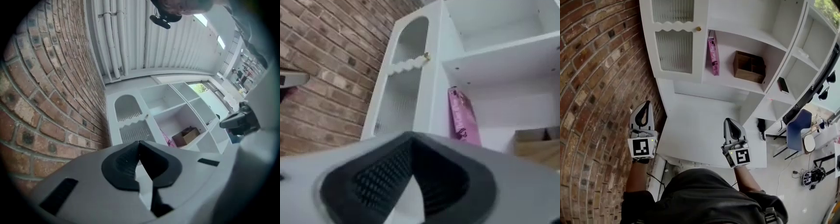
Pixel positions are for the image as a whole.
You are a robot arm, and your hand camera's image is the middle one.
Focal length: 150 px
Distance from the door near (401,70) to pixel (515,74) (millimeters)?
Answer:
Approximately 416 millimeters.
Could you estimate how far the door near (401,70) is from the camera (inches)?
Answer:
Approximately 20.9 inches.
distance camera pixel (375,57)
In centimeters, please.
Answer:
Approximately 72.7 centimeters.
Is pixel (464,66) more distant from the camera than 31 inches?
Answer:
No.
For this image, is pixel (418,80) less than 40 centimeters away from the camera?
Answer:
No.
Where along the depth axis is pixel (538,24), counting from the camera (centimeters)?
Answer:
Approximately 46.6 centimeters.
